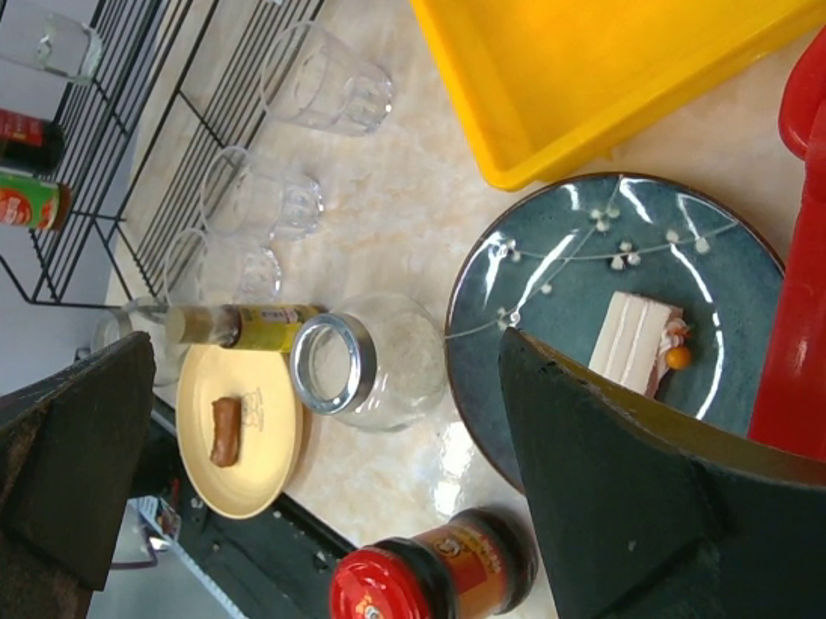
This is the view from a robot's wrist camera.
Q1. If the photo were rotated 360 degrees, which side would the yellow tray @ column 579, row 15 end up on, right or left?
Options: right | left
A1. right

Q2. After a pan to centre the yellow tray @ column 579, row 15 that stops halfway, on which side of centre does the yellow tray @ column 579, row 15 remain, left or right?
Options: left | right
A2. right

Q3. Suppose the picture is shown in a mirror. Does the plate @ column 593, row 235 then appear on the right?
Options: yes | no
A3. no

